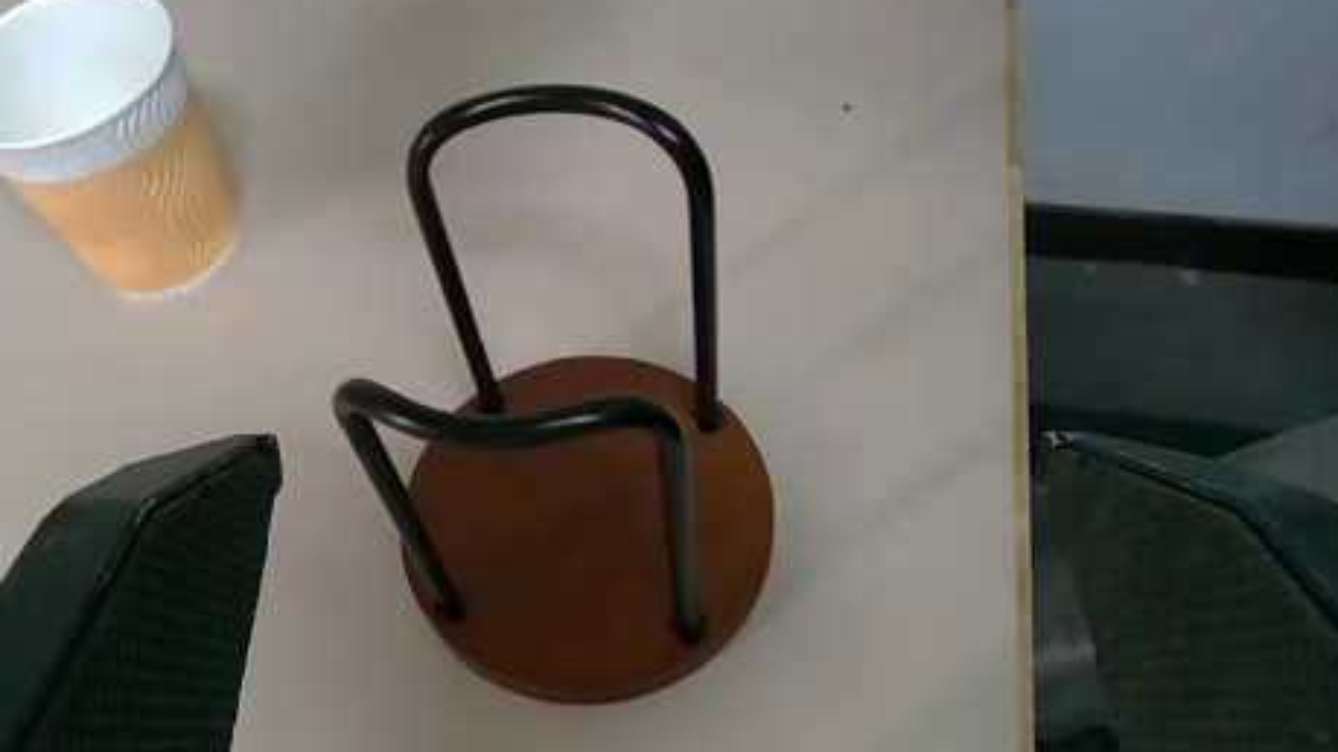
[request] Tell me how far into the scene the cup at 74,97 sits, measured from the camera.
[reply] around 367 mm
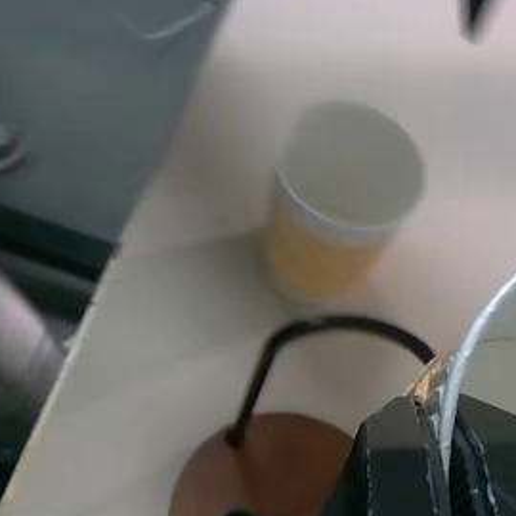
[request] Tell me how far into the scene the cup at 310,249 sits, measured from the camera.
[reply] around 357 mm
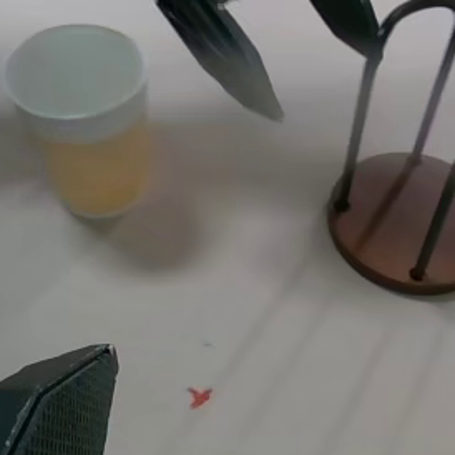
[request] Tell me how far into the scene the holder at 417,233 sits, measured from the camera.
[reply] around 393 mm
